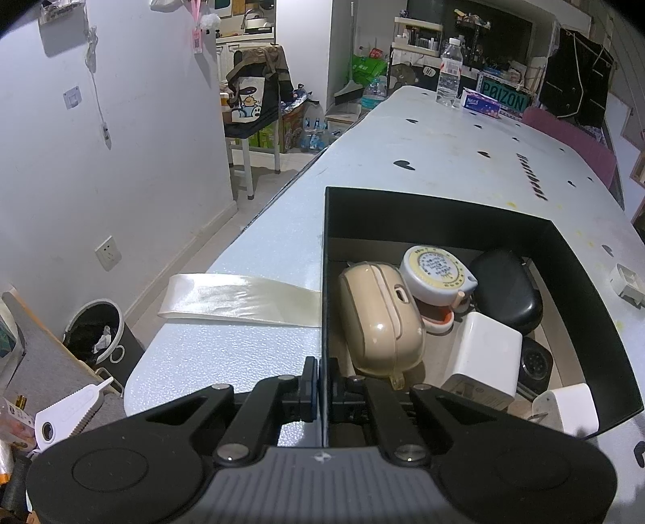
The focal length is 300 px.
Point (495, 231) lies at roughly 8.2 in from the camera.
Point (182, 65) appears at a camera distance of 29.5 in.
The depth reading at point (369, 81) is 68.6 in.
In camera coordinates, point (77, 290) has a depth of 28.5 in.
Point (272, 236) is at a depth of 10.2 in.
